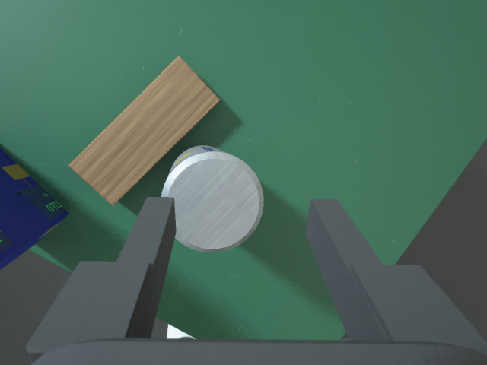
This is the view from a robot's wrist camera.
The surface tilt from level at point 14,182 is 90 deg.
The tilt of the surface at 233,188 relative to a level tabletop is 0 deg.
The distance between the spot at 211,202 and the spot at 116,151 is 13 centimeters.
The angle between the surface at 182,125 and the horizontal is 0 deg.
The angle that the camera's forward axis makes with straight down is 14 deg.
